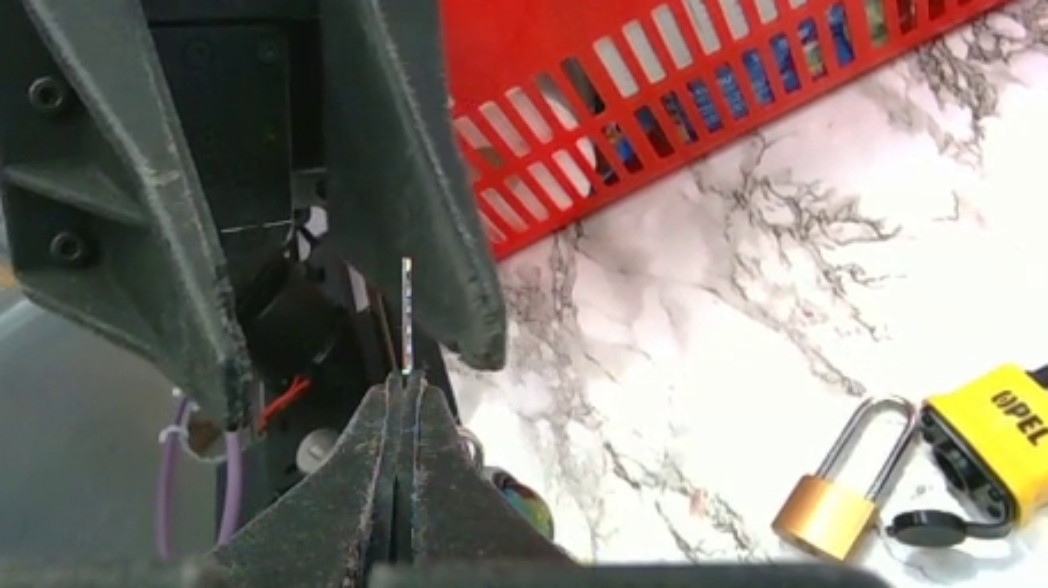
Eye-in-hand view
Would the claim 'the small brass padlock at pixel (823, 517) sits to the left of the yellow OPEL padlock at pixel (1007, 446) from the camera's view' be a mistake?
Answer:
no
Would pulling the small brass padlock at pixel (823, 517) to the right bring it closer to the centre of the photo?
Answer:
no
